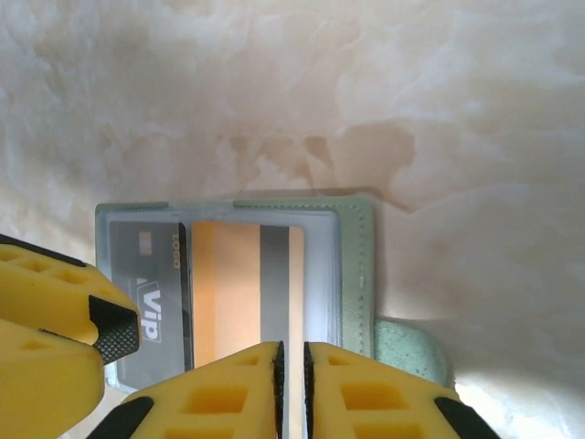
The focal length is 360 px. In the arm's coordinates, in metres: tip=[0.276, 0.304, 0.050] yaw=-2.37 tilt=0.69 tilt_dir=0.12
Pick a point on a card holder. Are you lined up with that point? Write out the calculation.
Card holder: pixel (356, 265)
Where the gripper would land, going straight down: (355, 319)
Offset right in the picture ≈ 0.000 m
Offset up in the picture ≈ 0.019 m
Picture right, in the arm's axes = (cos(yaw), sin(yaw)) = (cos(-2.37), sin(-2.37)) = (-0.717, -0.697)
Picture up, in the arm's axes = (-sin(yaw), cos(yaw)) = (0.697, -0.717)
Move = offset right × picture right + offset up × picture up = 0.000 × (-0.717, -0.697) + 0.019 × (0.697, -0.717) = (0.013, -0.014) m
Target = tip + move = (0.276, 0.304) + (0.013, -0.014) = (0.289, 0.290) m
Length of the move = √(0.013² + (-0.014)²) = 0.019 m
Lined up (within 0.02 m)? 0.019 < 0.02, so yes
